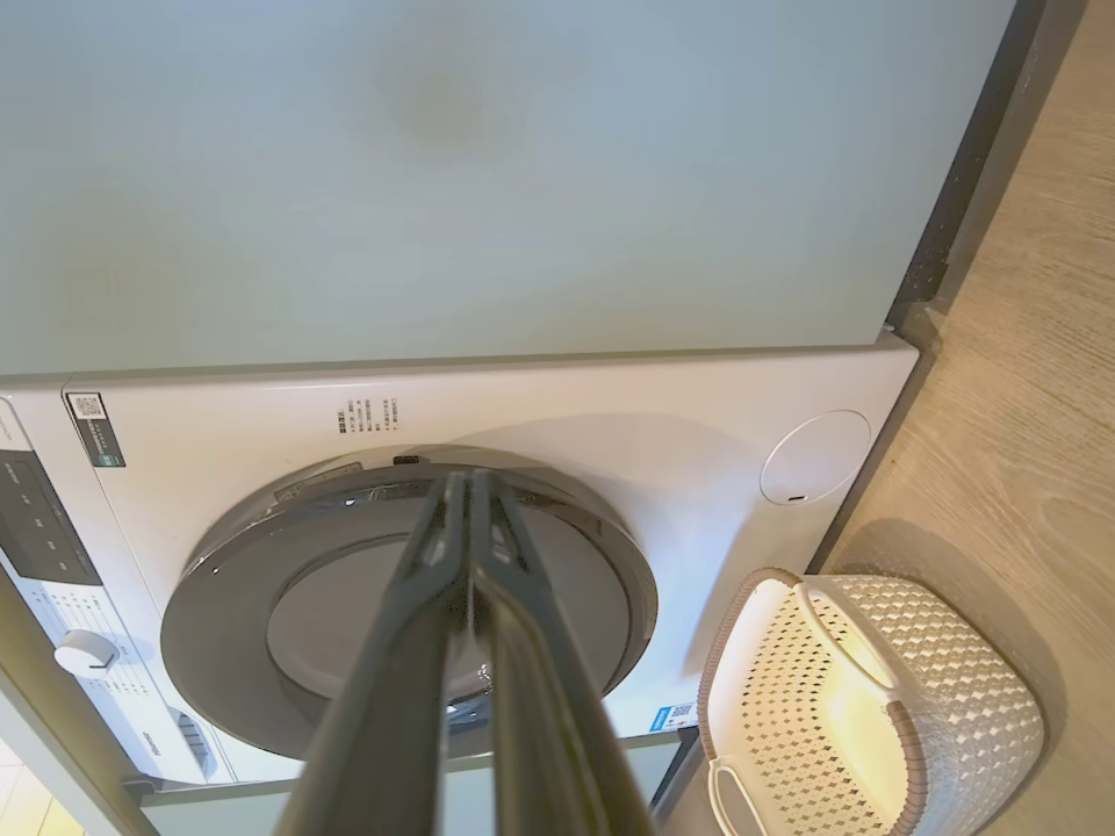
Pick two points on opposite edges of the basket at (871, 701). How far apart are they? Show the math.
Physical size ~ 30.9 cm
Endpoints: (699, 701), (1035, 701)
Size in the image = 1035 - 699 = 336 px
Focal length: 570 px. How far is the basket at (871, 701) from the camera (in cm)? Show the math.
Depth = focal length * physical size / size in the image = 570 * 30.9 / 336 = 52.4 cm
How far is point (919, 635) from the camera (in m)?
0.438
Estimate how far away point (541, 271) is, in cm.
39.5
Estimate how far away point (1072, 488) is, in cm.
39.3
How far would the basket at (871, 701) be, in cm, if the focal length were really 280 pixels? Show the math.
Depth = focal length * physical size / size in the image = 280 * 30.9 / 336 = 25.8 cm
